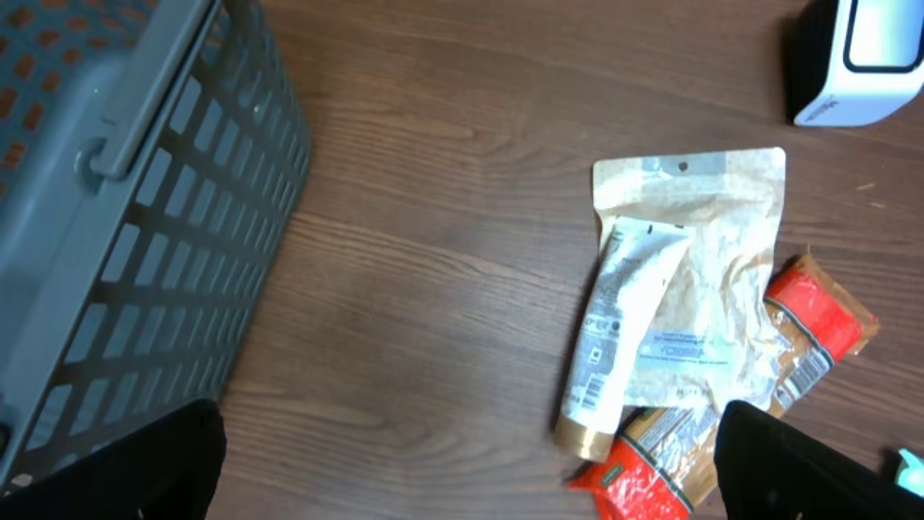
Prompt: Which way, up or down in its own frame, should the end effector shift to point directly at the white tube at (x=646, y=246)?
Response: down

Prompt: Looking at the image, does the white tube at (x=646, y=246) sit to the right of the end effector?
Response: yes

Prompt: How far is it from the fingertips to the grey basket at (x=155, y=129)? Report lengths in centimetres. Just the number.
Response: 17.6

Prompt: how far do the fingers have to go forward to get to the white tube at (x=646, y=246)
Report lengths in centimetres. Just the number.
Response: 30.4

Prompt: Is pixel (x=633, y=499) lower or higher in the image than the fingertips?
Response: lower

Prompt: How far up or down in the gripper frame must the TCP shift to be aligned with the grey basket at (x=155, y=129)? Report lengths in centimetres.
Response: up by 3.8

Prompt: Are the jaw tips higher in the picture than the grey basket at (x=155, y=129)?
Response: no

